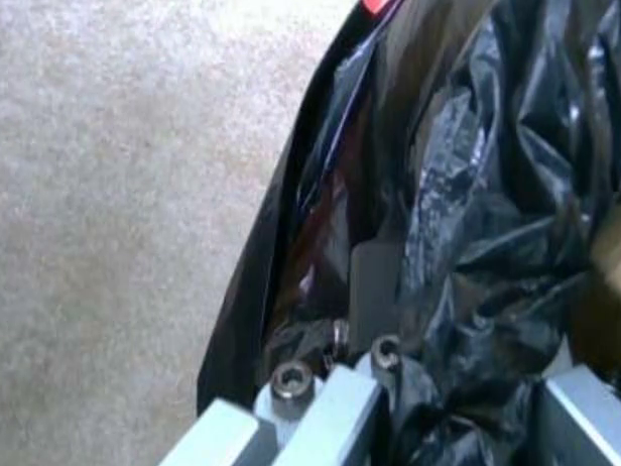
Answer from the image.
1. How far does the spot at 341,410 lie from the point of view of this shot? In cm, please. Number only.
7.6
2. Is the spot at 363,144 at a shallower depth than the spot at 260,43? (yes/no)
yes
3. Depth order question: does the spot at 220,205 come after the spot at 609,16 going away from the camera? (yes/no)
yes
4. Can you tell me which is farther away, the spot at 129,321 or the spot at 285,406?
spot at 129,321
